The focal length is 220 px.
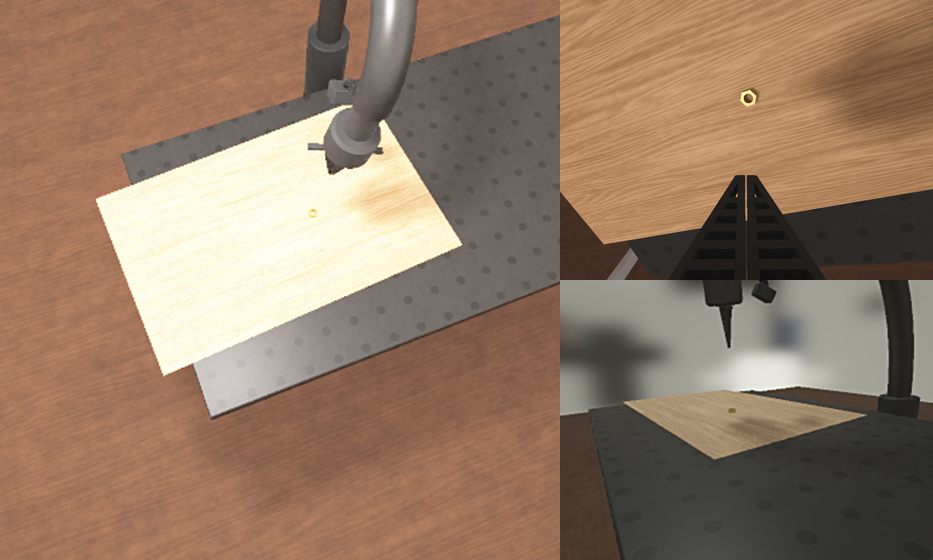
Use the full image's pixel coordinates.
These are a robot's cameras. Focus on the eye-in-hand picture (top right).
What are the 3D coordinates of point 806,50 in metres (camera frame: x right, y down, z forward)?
(0.058, -0.087, 0.215)

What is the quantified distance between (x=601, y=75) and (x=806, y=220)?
1.049 feet

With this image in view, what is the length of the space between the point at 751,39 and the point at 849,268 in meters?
1.572

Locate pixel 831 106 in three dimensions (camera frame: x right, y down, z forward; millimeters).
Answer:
(89, -36, 234)

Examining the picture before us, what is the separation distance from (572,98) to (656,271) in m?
0.337

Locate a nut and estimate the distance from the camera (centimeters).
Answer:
(745, 100), 24.1 centimeters

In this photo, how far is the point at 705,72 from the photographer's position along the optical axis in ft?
0.790

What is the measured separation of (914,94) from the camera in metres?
0.216

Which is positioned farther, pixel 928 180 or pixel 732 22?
pixel 928 180

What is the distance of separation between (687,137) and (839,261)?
285mm

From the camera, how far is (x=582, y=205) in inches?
14.63

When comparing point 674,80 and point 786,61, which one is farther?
point 674,80

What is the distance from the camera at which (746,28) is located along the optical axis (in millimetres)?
216

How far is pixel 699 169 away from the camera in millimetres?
299

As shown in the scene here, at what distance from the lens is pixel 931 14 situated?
18.8cm

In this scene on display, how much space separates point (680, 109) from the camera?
0.869 feet

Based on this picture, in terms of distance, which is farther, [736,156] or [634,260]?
[634,260]

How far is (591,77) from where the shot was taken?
26.7 centimetres
